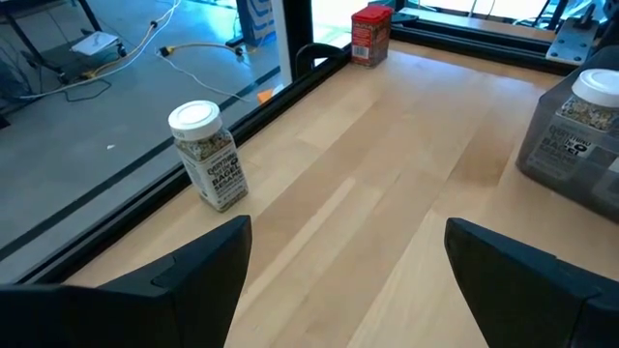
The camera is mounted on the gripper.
- the white-lidded jar offset from the jaw tips along pointing direction: 18 cm
- the white-lidded jar sideways distance from gripper: Left by 10 cm
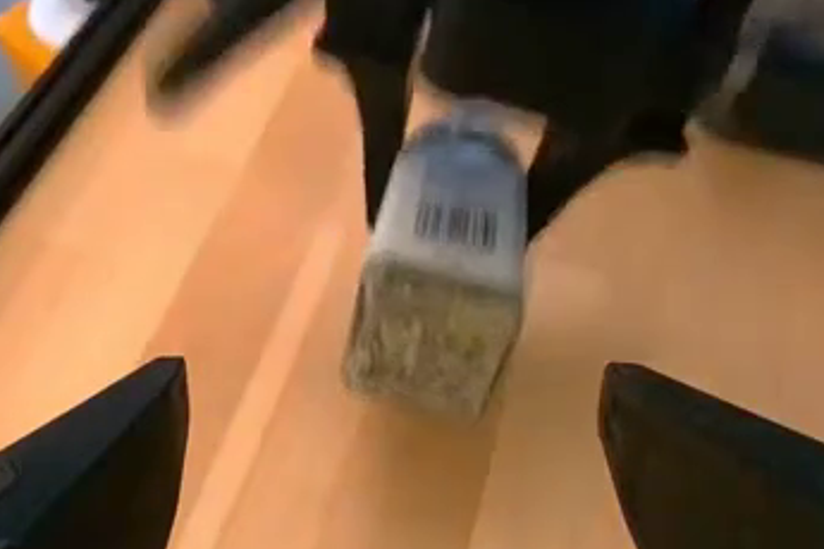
- the white barcode label offset from the jaw tips along pointing direction: 11 cm
- the white barcode label sideways distance from gripper: Right by 3 cm
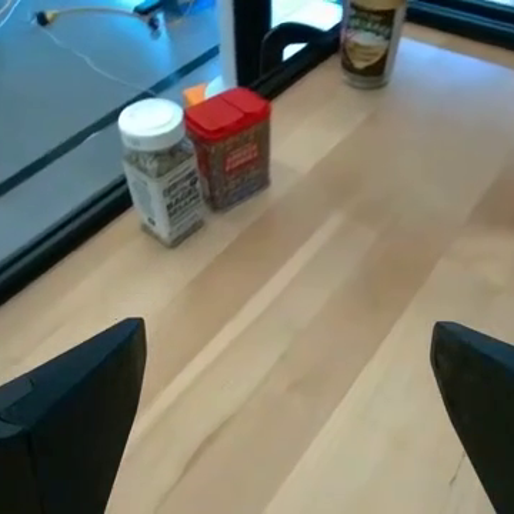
- the spice jars offset from the jaw tips along pointing direction: 23 cm
- the spice jars sideways distance from gripper: Left by 6 cm
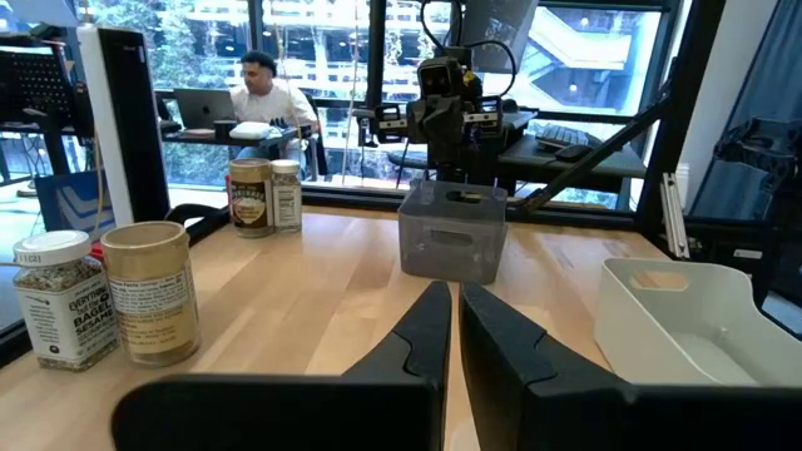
- the tan cylinder offset from the jaw tips along pointing direction: 18 cm
- the tan cylinder sideways distance from gripper: Left by 21 cm
